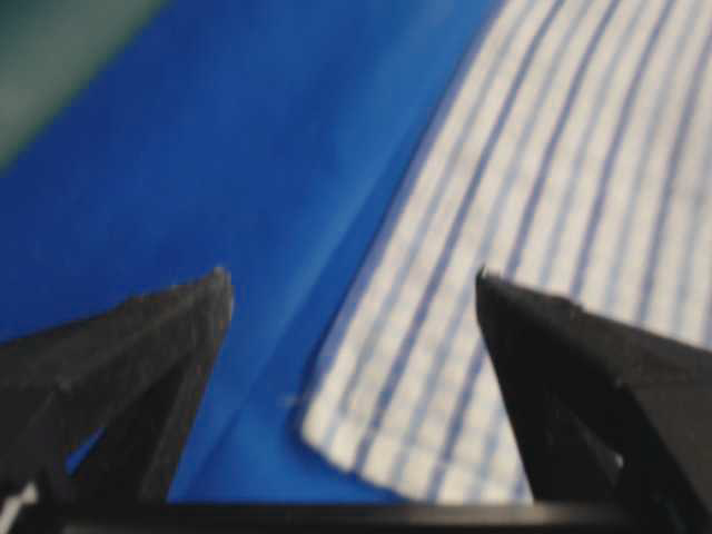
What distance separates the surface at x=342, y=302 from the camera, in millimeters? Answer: Approx. 300 millimeters.
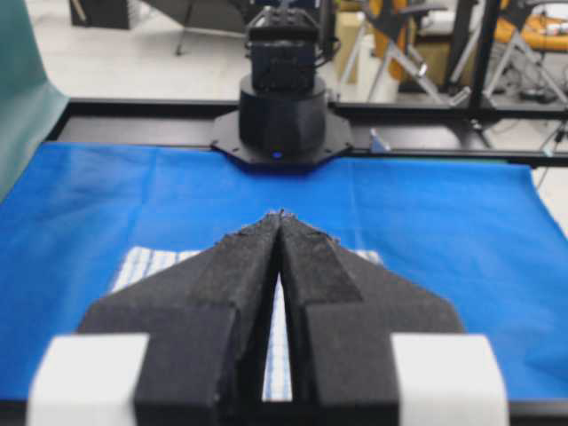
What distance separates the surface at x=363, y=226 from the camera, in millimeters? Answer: Approx. 687 millimeters.
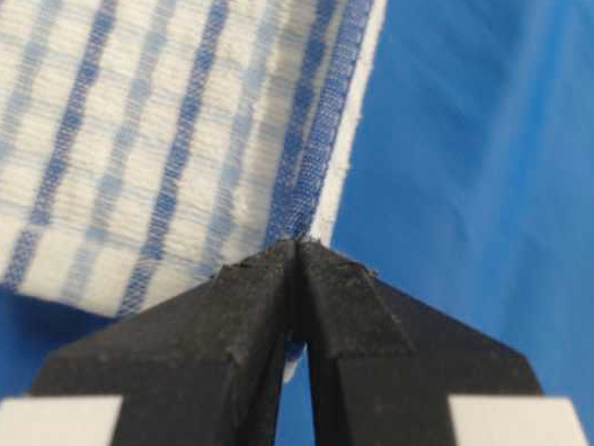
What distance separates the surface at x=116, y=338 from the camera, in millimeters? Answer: Approx. 102 millimeters.
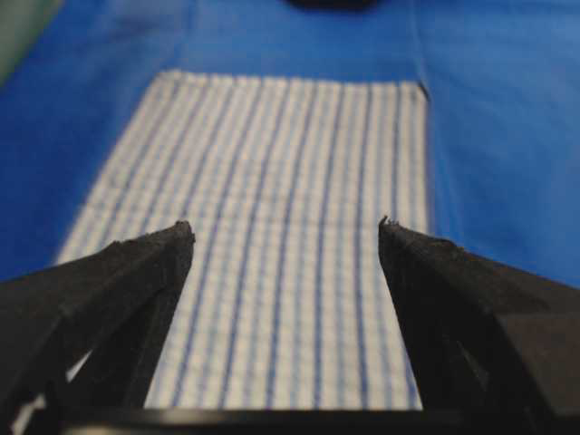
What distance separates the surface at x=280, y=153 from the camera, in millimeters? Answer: Approx. 509 millimeters.
